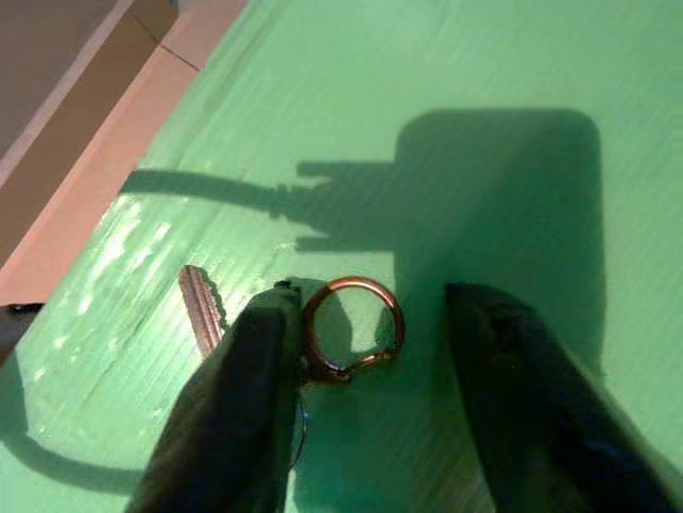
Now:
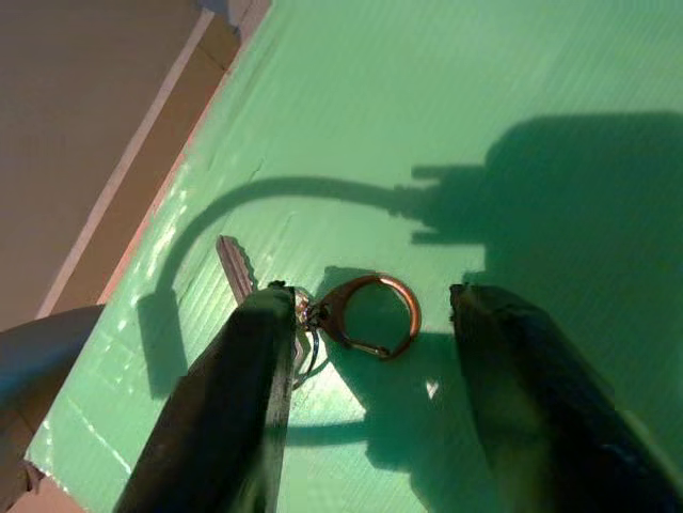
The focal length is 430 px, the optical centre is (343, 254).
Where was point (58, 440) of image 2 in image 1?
out of view
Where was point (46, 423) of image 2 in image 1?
out of view
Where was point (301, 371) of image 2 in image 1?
hidden
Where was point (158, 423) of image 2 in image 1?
on the gripper
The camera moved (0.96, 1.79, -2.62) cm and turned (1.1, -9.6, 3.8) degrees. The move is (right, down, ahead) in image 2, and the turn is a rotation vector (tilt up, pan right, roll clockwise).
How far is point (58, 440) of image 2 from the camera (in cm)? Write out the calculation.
Same point in image 1: out of view, so can't triangulate
Depth ≈ 14.4 cm
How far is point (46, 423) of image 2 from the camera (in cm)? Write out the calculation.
Same point in image 1: out of view, so can't triangulate
Depth ≈ 13.9 cm
